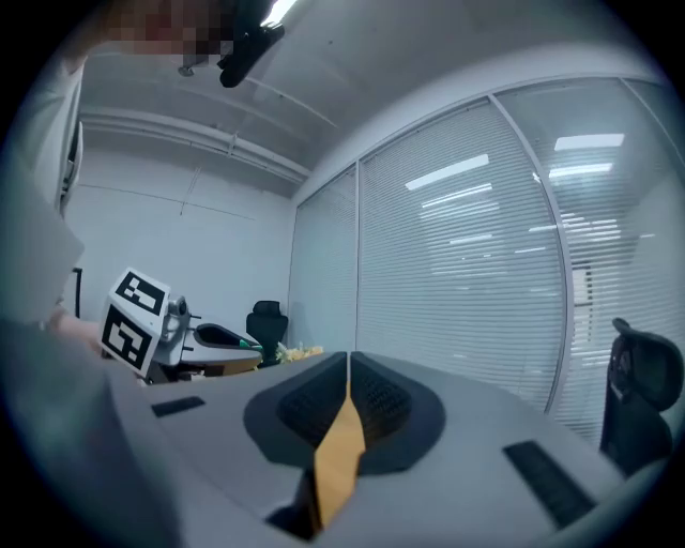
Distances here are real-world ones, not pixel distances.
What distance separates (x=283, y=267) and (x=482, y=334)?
2035mm

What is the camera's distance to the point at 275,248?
1981mm

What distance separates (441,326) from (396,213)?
2.261 feet

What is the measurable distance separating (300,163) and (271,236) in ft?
4.08

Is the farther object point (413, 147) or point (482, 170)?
point (413, 147)

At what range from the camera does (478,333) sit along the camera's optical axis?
552mm

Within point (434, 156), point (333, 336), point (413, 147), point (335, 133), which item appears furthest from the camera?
point (335, 133)

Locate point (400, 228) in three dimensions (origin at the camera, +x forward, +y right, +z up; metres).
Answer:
(0.909, 0.331, 0.260)

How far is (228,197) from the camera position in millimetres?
1664

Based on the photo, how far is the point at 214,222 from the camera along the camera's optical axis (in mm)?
1557

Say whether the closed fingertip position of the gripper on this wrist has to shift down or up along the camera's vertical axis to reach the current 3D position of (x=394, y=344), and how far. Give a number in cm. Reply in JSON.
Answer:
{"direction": "down", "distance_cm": 34.9}

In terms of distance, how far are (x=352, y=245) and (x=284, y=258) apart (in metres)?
1.20

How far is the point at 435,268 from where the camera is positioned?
743mm

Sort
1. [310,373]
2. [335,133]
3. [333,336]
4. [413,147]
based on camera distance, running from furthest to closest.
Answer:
1. [335,133]
2. [333,336]
3. [413,147]
4. [310,373]

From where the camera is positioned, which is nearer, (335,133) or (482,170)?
(482,170)

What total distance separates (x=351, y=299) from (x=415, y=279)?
0.47 metres

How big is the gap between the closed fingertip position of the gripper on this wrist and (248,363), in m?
0.14

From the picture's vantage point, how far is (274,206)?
6.668ft

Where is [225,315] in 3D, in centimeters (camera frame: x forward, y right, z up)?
(155.8, -135.1, -48.4)

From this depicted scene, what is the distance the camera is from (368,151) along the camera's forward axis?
1.13 meters

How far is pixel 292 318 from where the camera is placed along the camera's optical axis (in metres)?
1.73

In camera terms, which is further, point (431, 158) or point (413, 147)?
point (413, 147)

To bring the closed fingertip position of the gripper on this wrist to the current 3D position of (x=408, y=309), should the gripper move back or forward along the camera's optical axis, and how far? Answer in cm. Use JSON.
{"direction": "forward", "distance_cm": 71.0}

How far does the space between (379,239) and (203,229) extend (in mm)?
1913

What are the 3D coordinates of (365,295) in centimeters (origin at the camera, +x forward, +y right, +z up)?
(103.6, 13.5, -15.3)

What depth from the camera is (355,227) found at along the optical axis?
3.780 ft

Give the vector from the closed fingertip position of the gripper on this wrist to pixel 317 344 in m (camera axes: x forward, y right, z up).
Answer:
(1.232, -0.233, -0.575)
